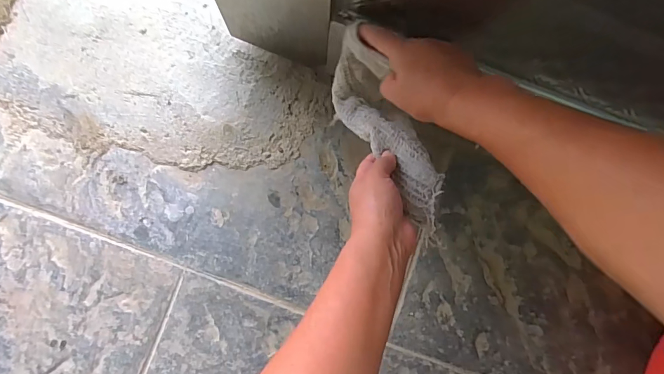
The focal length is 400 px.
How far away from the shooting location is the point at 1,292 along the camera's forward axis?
549 millimetres

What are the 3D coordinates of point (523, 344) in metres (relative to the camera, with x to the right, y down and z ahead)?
(0.274, 0.226, 0.575)

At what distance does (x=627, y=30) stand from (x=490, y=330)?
42.3 cm

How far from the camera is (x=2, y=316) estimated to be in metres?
0.55

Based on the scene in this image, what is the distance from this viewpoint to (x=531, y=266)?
592mm

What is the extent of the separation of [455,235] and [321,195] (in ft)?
0.68

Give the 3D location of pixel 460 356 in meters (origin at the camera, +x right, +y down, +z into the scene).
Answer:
(0.181, 0.239, 0.568)

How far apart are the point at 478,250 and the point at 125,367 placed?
52.1 cm

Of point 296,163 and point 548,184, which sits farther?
point 296,163

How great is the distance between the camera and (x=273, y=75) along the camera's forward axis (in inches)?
23.27

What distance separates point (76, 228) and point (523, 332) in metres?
0.65

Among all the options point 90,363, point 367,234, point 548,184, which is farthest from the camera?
point 90,363

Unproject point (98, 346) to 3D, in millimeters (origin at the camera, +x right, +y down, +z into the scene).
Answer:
(-319, 217, 549)

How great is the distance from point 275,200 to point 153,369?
284mm

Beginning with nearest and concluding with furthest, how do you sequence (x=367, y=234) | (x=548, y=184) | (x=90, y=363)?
(x=548, y=184), (x=367, y=234), (x=90, y=363)

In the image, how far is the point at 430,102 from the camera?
0.34 meters

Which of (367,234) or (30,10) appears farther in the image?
(30,10)

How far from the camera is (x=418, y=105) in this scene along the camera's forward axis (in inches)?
13.75

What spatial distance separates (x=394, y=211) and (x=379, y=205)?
1.4 centimetres

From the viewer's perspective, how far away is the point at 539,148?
0.853 ft

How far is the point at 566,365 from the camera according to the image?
0.57 meters

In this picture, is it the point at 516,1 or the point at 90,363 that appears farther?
the point at 90,363

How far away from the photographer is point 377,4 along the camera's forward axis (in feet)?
1.27
